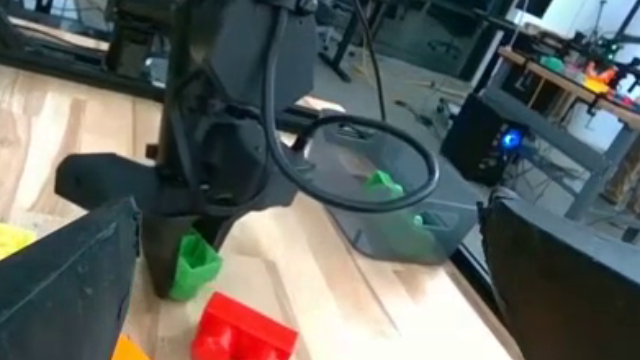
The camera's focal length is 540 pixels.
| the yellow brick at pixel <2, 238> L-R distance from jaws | Left by 18.7 cm. |
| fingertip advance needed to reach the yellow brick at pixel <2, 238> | 20.6 cm. |
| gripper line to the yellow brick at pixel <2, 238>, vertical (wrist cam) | Down by 13.2 cm. |
